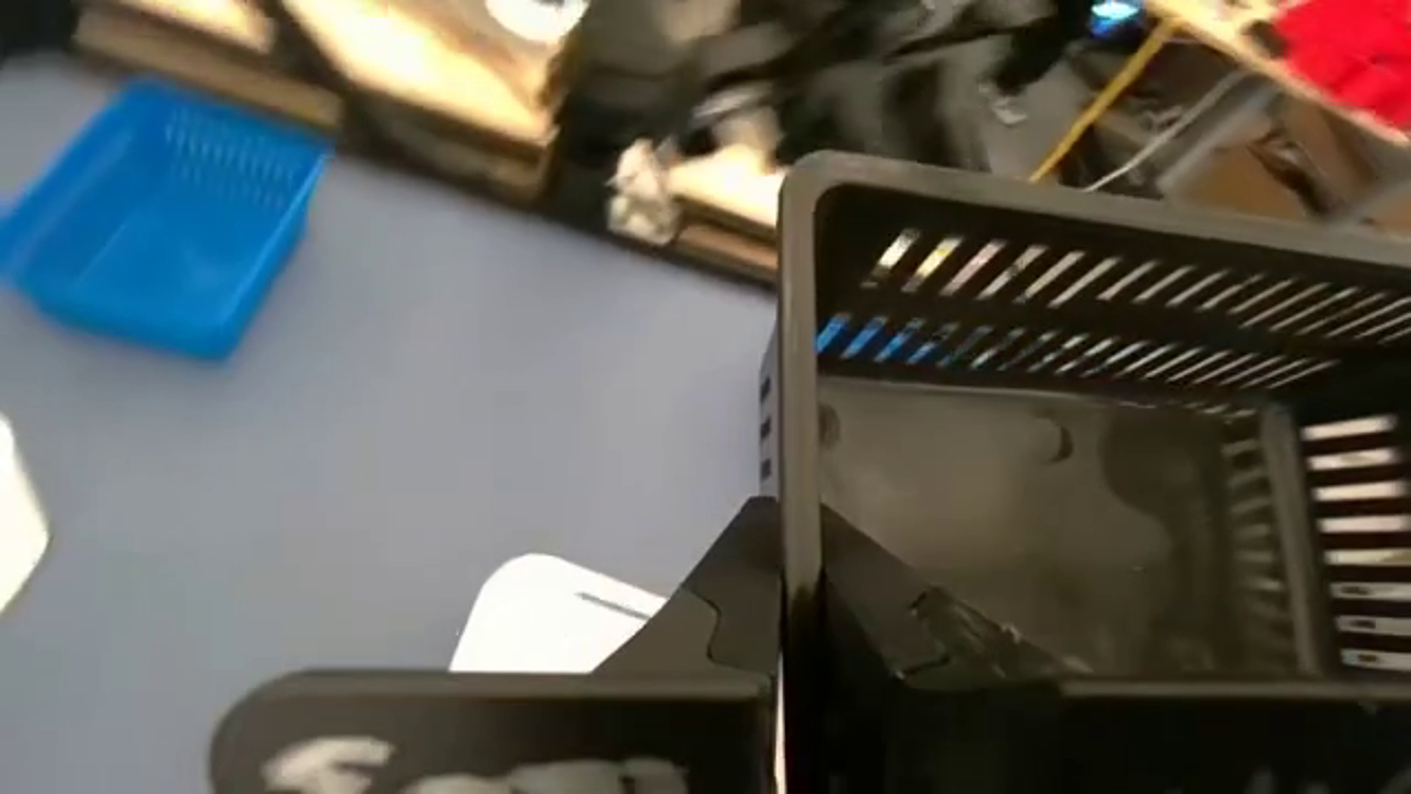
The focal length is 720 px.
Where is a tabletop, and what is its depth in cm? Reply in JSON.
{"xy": [442, 420], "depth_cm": 46.6}
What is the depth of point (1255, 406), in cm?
20.0
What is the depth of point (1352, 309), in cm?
15.3
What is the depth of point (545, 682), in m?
0.04
